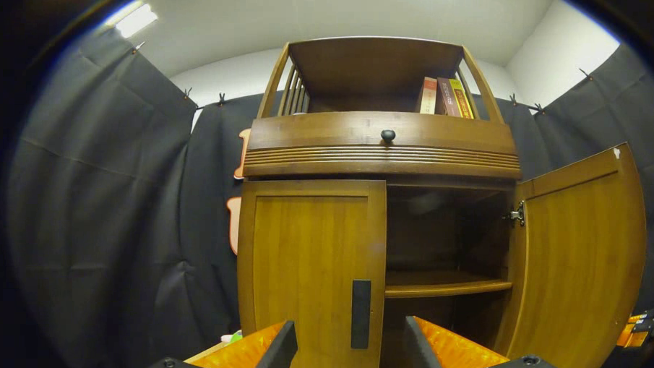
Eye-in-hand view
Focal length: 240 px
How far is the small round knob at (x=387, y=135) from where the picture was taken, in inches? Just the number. 15.5
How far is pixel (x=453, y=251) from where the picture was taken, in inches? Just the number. 24.7
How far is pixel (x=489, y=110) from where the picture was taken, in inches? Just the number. 17.2
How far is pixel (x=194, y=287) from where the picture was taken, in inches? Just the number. 32.7
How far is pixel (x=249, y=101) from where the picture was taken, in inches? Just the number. 47.4
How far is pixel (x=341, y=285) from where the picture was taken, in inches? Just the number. 14.0
